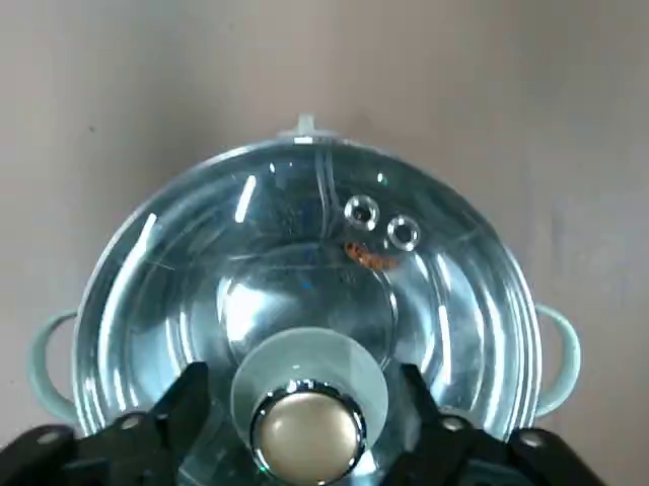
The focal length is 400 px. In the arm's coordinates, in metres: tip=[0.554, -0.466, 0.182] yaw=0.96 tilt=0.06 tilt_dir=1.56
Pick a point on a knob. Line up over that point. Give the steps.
Knob: pixel (309, 435)
Going straight down, the gripper lands at: (305, 375)
Gap right in the picture: about 0.001 m
Gap up in the picture: about -0.019 m
Picture right, in the arm's axes = (cos(yaw), sin(yaw)) = (cos(0.96), sin(0.96)) = (0.574, 0.819)
Picture up, in the arm's axes = (-sin(yaw), cos(yaw)) = (-0.819, 0.574)
Move = gap right * picture right + gap up * picture up = 0.001 * (0.574, 0.819) + (-0.019) * (-0.819, 0.574) = (0.016, -0.010) m
New position = tip + move = (0.554, -0.466) + (0.016, -0.010) = (0.570, -0.476) m
Distance to move = sqrt(0.016^2 + (-0.010)^2) = 0.019 m
Already lined up (within 0.02 m)? 0.019 < 0.02, so yes
